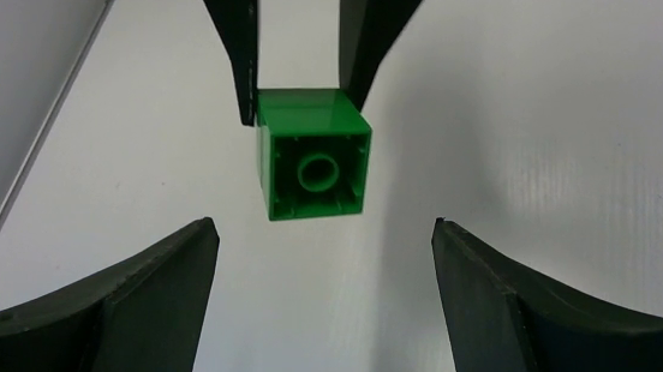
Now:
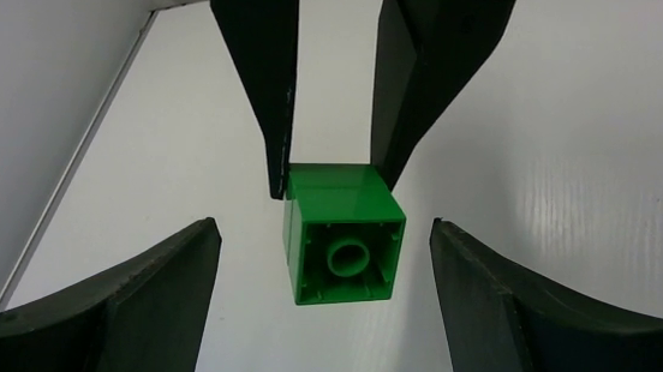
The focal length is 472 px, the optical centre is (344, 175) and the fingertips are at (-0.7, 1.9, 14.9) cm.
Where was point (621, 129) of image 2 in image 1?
[585, 76]
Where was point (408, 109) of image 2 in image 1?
[370, 28]
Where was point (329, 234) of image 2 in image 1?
[298, 149]
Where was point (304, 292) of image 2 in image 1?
[277, 207]
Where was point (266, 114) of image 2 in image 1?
[229, 33]
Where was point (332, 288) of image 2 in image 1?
[304, 204]
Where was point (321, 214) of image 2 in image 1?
[288, 128]
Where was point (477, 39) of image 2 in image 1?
out of view
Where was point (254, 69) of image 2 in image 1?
out of view
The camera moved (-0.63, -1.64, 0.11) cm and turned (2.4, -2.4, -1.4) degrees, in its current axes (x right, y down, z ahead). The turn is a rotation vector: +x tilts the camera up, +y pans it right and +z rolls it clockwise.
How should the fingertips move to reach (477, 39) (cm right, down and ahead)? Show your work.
In image 1: out of view, so can't triangulate
Estimated depth ≈ 13.1 cm
Right of the camera = (x - centre x) × depth / focal length = (477 - 344) × 13.1 / 472 = 3.7 cm
Down from the camera = (y - centre y) × depth / focal length = (39 - 175) × 13.1 / 472 = -3.8 cm
From the fingertips = (right, down, depth) - fingertips = (3.7, -3.8, 13.1) - (-0.7, 1.9, 14.9) = (4.4, -5.7, -1.8) cm
Would closing now pinch that exact spot? no
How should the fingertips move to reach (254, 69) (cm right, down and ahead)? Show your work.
In image 1: out of view, so can't triangulate
Estimated depth ≈ 13.3 cm
Right of the camera = (x - centre x) × depth / focal length = (254 - 344) × 13.3 / 472 = -2.5 cm
Down from the camera = (y - centre y) × depth / focal length = (69 - 175) × 13.3 / 472 = -3.0 cm
From the fingertips = (right, down, depth) - fingertips = (-2.5, -3.0, 13.3) - (-0.7, 1.9, 14.9) = (-1.8, -4.9, -1.6) cm
Would closing now pinch that exact spot? no
